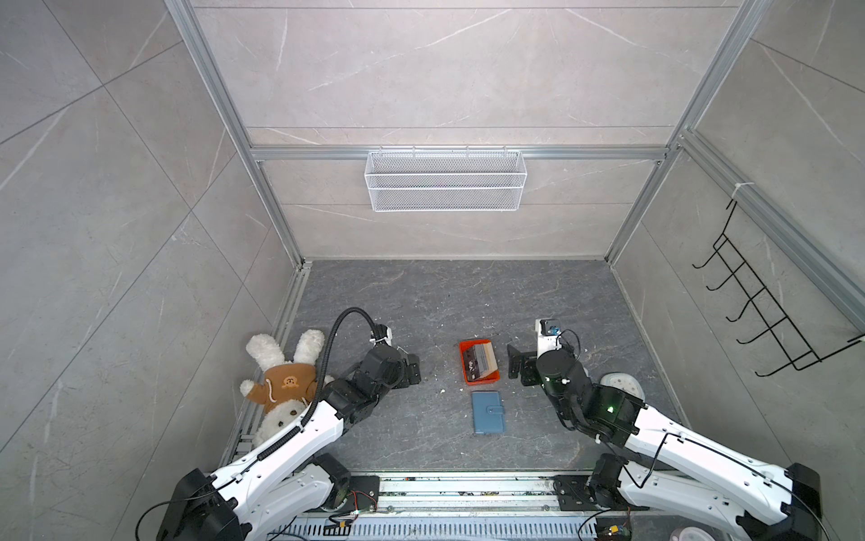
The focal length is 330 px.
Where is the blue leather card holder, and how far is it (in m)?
(489, 415), 0.855 m
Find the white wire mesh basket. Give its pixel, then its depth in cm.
(389, 183), 90.7 cm
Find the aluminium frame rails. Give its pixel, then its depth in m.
(659, 152), 0.948 m
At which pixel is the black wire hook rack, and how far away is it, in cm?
(782, 330), 65.7 cm
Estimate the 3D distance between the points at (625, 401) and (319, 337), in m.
0.751
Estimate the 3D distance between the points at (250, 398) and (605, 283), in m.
1.150
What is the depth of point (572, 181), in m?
1.028
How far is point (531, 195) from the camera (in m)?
1.057
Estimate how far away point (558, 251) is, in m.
1.258
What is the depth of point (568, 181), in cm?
103.1
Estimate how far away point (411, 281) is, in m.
1.169
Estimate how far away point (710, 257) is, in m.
0.815
